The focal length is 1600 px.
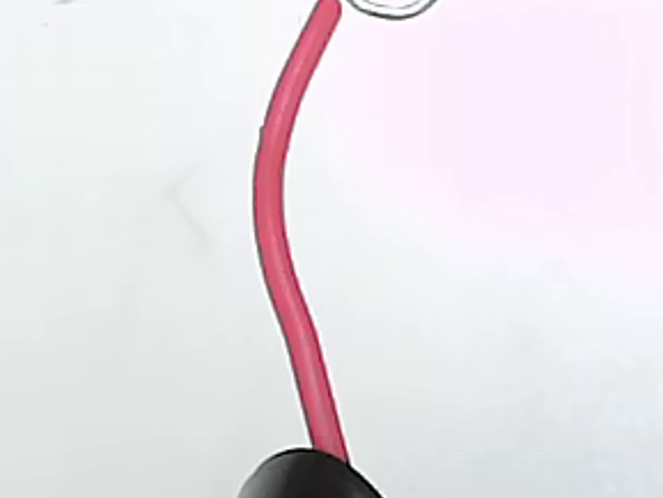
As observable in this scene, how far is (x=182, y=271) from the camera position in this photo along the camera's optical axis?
0.828ft

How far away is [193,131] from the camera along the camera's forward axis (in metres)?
0.261

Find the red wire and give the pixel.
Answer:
(274,230)

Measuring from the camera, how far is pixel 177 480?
0.240 metres

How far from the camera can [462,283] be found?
248mm

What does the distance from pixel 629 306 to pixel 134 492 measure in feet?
0.271

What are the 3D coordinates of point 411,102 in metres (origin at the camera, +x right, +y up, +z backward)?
(0.013, 0.024, -0.260)

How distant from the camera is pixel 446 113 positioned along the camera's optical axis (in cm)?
25.9

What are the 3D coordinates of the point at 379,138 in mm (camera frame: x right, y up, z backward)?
(8, 18, -258)

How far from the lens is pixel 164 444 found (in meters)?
0.242

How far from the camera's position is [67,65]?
26.8cm

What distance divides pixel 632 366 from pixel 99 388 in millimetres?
83

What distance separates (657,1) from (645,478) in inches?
3.27

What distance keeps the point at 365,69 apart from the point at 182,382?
2.40 inches

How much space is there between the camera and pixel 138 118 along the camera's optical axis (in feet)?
0.862
